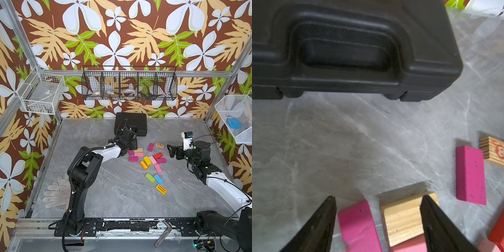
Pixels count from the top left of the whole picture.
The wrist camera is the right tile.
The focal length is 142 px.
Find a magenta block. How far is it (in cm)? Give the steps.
Pixel: (358, 223)
Endpoints: (341, 234), (374, 225)
Apparent span = √((374 - 341)² + (234 - 225)²) = 34 px
True span ≈ 2.9 cm
Distance = focal length × true span / apparent span = 142 × 2.9 / 34 = 12.1 cm
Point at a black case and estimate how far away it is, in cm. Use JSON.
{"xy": [317, 50], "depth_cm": 13.1}
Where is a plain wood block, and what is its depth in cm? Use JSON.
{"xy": [401, 220], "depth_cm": 13.4}
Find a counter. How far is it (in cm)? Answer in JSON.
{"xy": [286, 142], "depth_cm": 13.9}
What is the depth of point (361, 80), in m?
0.133
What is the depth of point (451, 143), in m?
0.189
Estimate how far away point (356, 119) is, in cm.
16.4
